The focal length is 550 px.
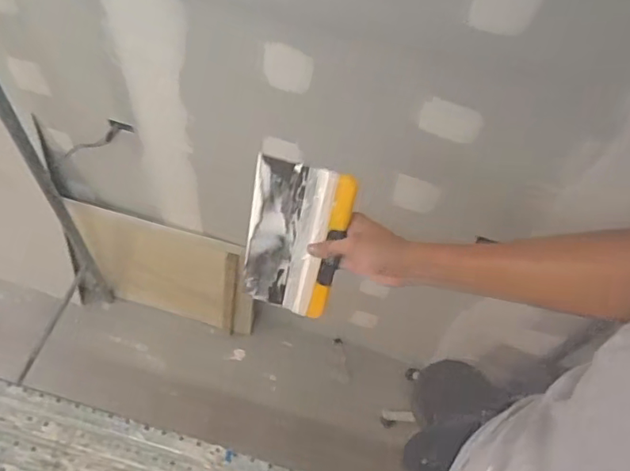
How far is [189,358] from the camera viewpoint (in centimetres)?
219.7

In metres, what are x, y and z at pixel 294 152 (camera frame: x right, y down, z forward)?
(-0.054, -0.214, 1.408)

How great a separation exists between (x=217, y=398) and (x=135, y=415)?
1.006 ft

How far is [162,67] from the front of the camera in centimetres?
146.7

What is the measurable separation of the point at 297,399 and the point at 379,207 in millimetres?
967

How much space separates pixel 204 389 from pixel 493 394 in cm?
104.8

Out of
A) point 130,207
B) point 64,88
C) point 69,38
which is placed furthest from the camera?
point 130,207

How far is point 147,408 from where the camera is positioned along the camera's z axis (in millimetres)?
2008

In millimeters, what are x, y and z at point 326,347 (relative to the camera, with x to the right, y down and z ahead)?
(43, 456, 2233)

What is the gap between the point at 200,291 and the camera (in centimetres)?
209.4

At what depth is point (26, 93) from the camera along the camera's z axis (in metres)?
1.590

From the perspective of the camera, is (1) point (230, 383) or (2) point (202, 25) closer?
(2) point (202, 25)

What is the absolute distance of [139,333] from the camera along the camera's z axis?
221.4 centimetres

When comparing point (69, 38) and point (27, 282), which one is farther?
point (27, 282)

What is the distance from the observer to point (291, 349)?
2.222 metres

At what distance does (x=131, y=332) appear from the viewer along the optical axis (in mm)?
2207

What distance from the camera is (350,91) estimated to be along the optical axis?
120.9 cm

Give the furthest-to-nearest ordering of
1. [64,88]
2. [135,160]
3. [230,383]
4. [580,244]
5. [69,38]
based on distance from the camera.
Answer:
[230,383] → [135,160] → [64,88] → [69,38] → [580,244]

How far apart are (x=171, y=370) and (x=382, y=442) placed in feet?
2.814

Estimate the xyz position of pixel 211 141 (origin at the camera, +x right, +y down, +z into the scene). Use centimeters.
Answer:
(-28.4, -25.8, 149.1)

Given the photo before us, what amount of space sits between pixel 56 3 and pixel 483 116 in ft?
3.433

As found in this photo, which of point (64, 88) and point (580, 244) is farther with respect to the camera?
point (64, 88)

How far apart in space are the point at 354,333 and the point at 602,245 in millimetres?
1755
